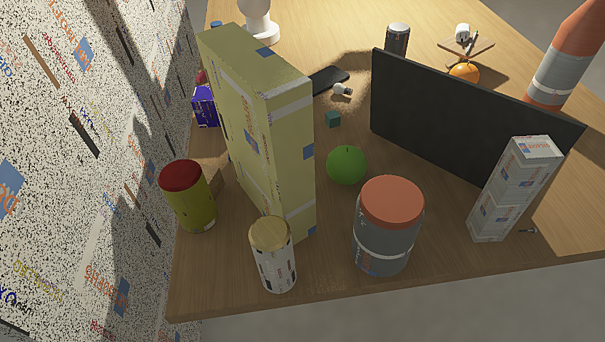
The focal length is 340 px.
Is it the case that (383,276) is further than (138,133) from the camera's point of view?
No

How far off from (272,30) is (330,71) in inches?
10.01

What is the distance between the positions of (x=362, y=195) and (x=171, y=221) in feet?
2.579

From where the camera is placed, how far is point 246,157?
50.9 centimetres

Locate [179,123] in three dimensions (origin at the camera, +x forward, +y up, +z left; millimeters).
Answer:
(1272, 177, 460)

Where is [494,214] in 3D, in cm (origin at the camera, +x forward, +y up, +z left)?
(48.8, -6.3, -27.5)

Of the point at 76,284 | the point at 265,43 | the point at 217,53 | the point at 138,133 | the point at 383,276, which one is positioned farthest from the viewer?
the point at 265,43

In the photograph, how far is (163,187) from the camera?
0.497 m

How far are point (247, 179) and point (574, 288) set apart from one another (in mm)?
1347

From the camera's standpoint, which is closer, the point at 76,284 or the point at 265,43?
the point at 76,284

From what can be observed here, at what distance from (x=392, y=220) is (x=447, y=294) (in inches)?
40.15

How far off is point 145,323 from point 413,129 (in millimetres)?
731

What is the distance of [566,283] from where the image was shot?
4.126ft

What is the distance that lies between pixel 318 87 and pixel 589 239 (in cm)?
60.3

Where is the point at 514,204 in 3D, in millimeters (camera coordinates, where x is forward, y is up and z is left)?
(472, -47, -293)

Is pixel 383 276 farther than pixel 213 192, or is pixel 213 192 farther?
pixel 213 192

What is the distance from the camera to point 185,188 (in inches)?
19.49

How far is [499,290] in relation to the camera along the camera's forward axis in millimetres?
1253

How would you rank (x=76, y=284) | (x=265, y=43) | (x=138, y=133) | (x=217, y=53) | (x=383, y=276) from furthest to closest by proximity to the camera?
(x=265, y=43), (x=138, y=133), (x=76, y=284), (x=383, y=276), (x=217, y=53)

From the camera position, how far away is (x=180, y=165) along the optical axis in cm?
52.2

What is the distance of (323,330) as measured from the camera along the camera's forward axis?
3.898ft

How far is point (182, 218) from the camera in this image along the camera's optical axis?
54.6 cm

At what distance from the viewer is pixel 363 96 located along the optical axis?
0.823 metres
